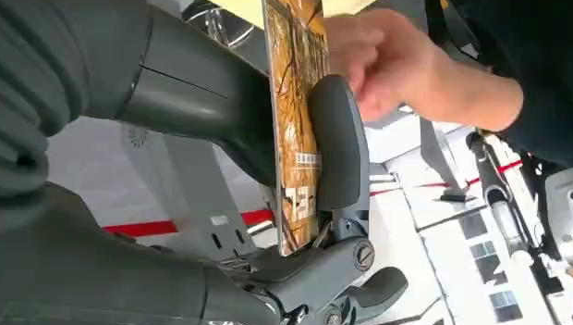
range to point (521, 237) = 1.62 metres
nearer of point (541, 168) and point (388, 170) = point (541, 168)
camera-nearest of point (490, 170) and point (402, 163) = point (490, 170)
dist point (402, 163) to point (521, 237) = 3.55 metres
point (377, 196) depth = 4.91 metres
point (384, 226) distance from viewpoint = 4.86 metres
